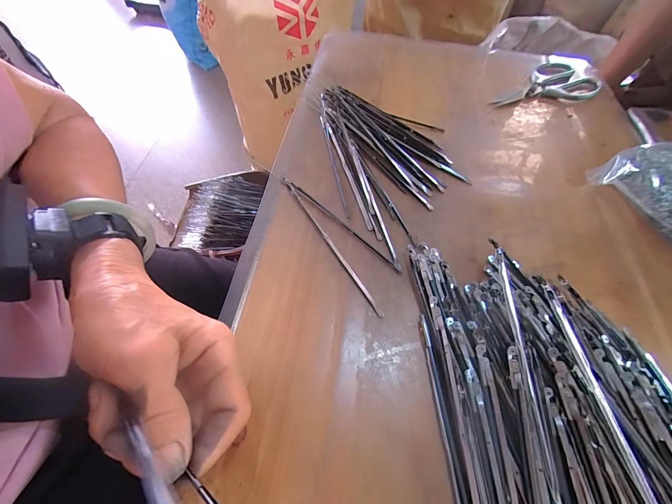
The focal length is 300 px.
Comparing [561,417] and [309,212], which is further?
[309,212]

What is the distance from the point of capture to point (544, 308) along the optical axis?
23.4 centimetres

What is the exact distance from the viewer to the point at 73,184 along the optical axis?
0.223m

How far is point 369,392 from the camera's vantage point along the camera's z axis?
0.227 meters

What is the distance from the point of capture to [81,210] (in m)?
0.206

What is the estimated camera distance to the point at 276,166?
34.4cm

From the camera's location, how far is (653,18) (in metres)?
0.472

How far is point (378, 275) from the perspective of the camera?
0.278 m

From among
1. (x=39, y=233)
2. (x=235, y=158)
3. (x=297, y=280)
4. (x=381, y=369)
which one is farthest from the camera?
(x=235, y=158)

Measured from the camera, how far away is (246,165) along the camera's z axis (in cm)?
116.3

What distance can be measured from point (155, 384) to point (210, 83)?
1.658m

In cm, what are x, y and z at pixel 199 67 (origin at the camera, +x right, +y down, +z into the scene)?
(-68.4, -92.7, 149.2)

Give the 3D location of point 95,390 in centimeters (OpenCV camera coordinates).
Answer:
(-12.6, 7.3, 15.5)

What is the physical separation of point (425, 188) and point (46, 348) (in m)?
0.383

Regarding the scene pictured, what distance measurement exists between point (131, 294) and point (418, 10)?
0.866m

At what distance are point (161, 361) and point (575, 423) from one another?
25.2cm

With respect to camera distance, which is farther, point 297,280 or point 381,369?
point 297,280

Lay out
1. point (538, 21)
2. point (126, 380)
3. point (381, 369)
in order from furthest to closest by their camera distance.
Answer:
point (538, 21) > point (381, 369) > point (126, 380)

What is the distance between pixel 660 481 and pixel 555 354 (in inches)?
3.36

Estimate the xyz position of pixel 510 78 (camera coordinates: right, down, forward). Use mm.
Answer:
(282, -280, 480)

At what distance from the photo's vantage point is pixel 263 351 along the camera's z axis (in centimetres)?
23.5

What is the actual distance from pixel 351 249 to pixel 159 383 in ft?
0.628

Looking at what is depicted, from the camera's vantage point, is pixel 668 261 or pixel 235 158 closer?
pixel 668 261
